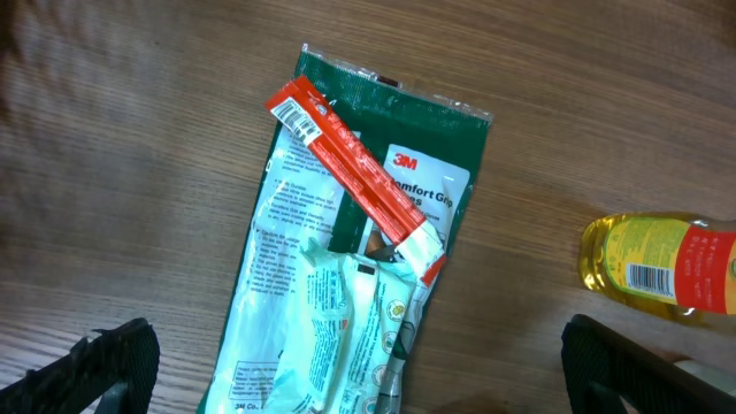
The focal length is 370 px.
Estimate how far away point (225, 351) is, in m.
0.225
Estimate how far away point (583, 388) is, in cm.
8.3
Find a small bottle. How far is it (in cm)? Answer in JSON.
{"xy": [658, 257], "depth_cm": 21.7}
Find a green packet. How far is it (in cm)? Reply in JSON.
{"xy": [422, 133], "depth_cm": 25.7}
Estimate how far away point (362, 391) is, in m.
0.212
